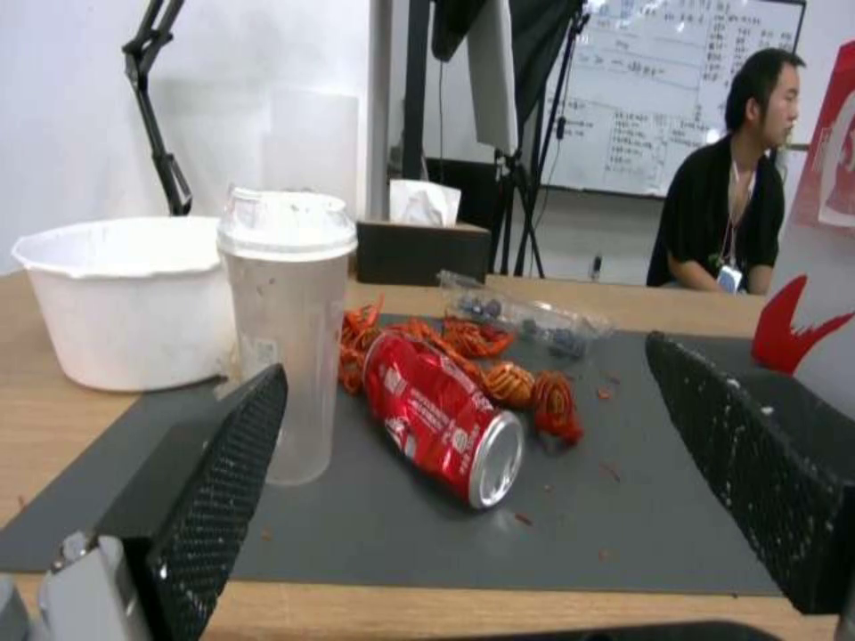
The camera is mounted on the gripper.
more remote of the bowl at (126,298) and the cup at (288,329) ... The bowl.
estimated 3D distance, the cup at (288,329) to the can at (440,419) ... 11.3 centimeters.
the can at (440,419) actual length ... 14.3 centimeters.
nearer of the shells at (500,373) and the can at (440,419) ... The can.
